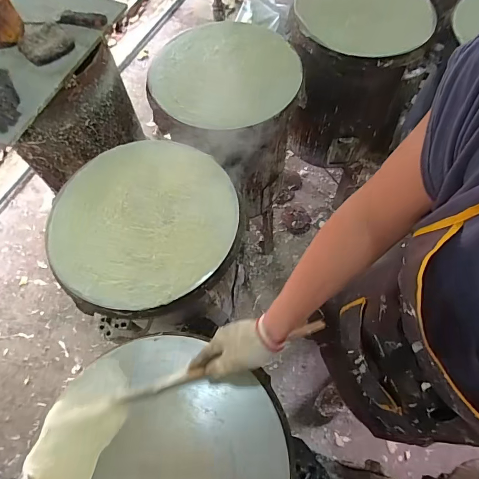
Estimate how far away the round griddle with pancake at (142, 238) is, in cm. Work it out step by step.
Edges: (46, 227), (239, 227)
Real size ≈ 39.8 cm
Size in the image = 239 - 46 = 193 px
Focal length ≈ 350 px
Depth = focal length * real size / size in the image = 350 * 39.8 / 193 = 72.2 cm
